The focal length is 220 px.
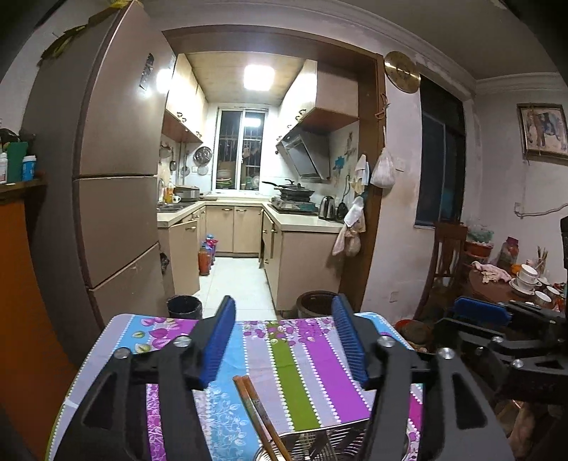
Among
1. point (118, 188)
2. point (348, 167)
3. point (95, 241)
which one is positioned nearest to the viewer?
point (95, 241)

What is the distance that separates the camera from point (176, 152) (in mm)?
2689

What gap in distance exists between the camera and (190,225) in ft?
5.425

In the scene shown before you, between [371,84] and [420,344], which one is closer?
[371,84]

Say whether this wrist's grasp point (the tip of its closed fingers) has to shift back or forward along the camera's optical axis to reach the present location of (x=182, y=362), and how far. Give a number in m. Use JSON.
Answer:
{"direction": "back", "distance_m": 0.063}

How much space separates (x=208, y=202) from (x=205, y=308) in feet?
5.109

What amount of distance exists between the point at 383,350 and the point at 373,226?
1.394 metres

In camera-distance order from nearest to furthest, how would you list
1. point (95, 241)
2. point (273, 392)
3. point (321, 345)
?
point (273, 392) → point (321, 345) → point (95, 241)

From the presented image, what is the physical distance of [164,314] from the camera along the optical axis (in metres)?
1.073

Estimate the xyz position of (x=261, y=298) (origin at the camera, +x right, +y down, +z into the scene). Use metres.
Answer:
(-0.205, 0.548, 2.057)

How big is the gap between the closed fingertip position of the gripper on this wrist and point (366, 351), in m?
0.066

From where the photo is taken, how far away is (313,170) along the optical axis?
2186 millimetres

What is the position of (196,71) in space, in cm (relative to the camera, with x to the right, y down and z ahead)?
(-94.1, -185.9, 170.7)

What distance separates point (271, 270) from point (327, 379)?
1726mm

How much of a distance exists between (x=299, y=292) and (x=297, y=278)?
0.129 metres

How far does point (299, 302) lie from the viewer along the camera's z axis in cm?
146.8

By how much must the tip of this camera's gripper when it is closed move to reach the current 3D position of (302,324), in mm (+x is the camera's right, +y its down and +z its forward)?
(51, 183, 412)

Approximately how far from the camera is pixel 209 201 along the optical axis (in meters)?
2.856

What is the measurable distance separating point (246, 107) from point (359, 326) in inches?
141.45

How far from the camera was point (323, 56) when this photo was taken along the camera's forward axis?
112.6cm

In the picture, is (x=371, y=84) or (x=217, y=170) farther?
(x=217, y=170)

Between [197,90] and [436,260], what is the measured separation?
3.084 metres

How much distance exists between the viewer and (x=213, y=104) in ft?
9.138

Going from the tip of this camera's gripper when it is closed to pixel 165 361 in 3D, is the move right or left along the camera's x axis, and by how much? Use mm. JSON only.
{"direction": "left", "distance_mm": 44}

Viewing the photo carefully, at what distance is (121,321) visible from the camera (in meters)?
0.428

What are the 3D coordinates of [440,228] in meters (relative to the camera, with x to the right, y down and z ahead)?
(1.296, -0.102, 1.459)
